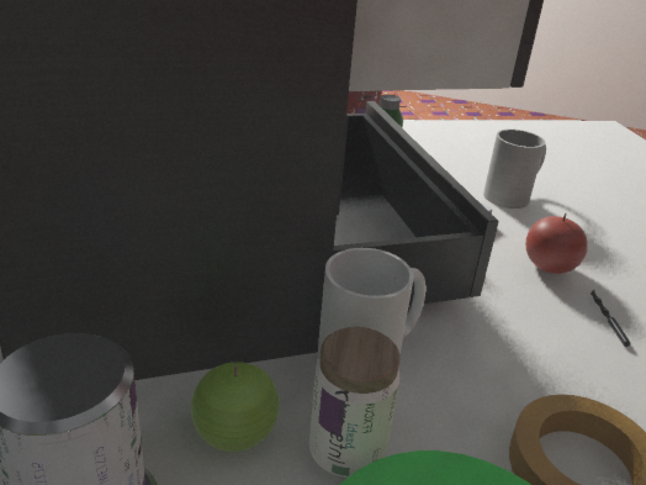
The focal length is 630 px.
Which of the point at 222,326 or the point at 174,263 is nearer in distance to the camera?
the point at 174,263

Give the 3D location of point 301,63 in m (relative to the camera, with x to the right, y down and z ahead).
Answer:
(-0.015, -0.124, 0.430)

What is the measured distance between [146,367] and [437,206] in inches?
13.29

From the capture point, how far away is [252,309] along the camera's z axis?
53.1 centimetres

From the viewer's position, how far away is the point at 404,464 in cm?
45.5

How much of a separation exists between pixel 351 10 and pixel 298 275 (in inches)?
8.56

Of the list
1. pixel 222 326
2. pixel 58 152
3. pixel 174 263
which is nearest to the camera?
pixel 58 152

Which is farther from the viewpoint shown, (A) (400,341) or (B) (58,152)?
(A) (400,341)

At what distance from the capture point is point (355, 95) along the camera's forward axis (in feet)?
3.143

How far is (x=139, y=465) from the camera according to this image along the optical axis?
374 millimetres

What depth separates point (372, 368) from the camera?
1.380 feet

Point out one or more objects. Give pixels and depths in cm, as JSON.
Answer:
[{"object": "can", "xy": [68, 431], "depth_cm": 31.1}, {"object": "jar", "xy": [353, 399], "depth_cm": 42.1}]

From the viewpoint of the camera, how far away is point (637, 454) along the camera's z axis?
0.475 m

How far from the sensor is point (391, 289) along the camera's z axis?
0.530 m

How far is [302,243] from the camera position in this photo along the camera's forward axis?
511 millimetres

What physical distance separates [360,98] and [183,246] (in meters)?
0.560

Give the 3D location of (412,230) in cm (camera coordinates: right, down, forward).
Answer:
(10.6, -1.5, 73.9)

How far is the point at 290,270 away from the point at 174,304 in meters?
0.097
